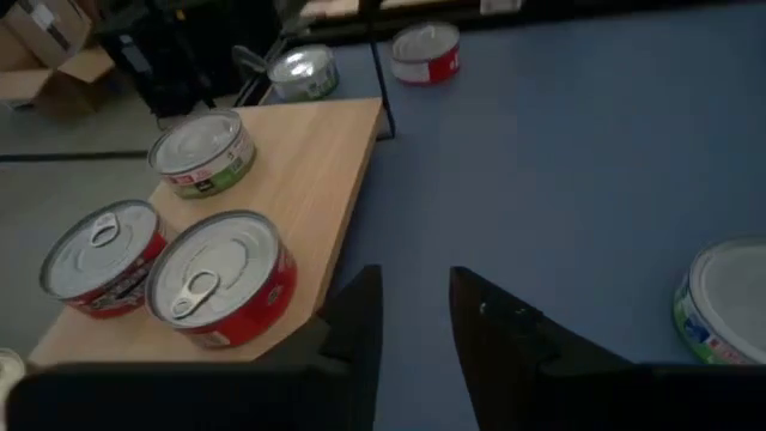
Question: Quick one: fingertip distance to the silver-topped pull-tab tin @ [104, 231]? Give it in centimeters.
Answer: 28.2

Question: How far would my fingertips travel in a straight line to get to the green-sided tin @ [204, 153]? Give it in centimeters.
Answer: 27.4

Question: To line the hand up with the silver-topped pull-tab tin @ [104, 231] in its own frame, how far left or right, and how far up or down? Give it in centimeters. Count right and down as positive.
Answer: [-22.0, 5.1]

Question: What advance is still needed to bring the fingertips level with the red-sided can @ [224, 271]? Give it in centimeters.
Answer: 11.5

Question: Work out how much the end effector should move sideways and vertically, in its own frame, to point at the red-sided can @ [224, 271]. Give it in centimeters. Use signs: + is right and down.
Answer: [-10.9, 5.6]

